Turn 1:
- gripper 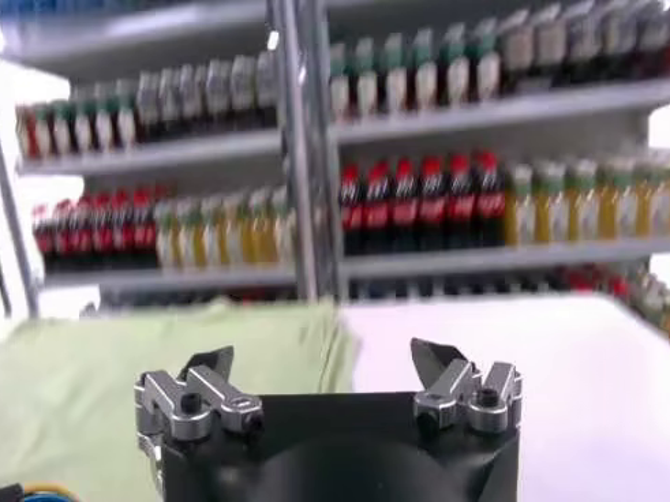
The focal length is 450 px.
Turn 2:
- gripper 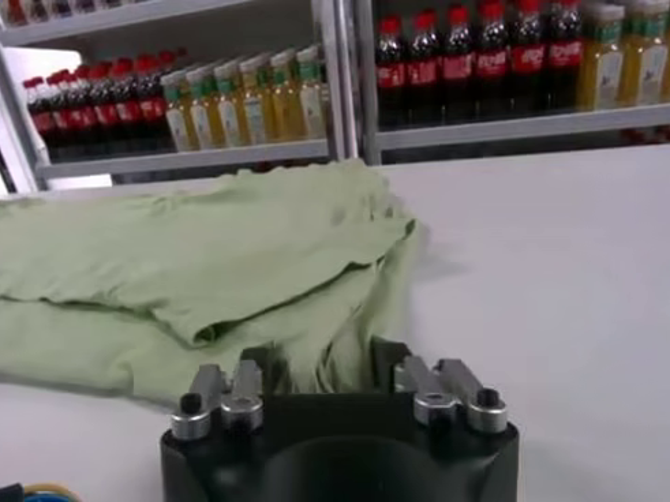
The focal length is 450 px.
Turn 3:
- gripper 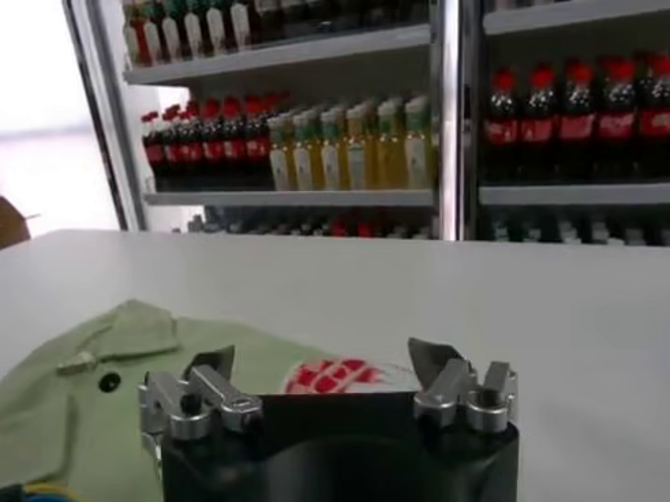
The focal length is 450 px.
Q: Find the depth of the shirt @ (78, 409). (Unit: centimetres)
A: roughly 32.4 centimeters
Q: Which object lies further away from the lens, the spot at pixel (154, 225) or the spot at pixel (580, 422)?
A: the spot at pixel (154, 225)
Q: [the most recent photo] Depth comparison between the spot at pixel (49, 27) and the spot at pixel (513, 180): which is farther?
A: the spot at pixel (49, 27)
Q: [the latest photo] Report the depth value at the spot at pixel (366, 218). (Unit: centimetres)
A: roughly 128.1 centimeters
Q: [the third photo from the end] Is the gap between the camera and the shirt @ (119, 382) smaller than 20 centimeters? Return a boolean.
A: false
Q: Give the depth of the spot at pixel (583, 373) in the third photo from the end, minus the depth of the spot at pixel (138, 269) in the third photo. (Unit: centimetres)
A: -22.8 centimeters
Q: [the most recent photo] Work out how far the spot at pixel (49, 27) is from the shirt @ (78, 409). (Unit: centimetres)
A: roughly 244.1 centimeters
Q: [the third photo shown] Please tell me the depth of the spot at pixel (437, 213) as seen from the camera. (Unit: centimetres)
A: roughly 99.1 centimeters
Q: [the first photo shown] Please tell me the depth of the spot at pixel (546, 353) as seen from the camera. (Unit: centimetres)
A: roughly 38.5 centimeters
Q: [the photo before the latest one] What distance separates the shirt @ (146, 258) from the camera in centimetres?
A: roughly 37.8 centimeters
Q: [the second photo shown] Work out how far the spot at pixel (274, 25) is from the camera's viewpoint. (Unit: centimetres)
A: roughly 130.6 centimeters
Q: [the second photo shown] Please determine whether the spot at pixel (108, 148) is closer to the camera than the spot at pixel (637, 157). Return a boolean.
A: false
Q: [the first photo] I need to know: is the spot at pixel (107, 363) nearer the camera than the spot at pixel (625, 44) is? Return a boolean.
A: true
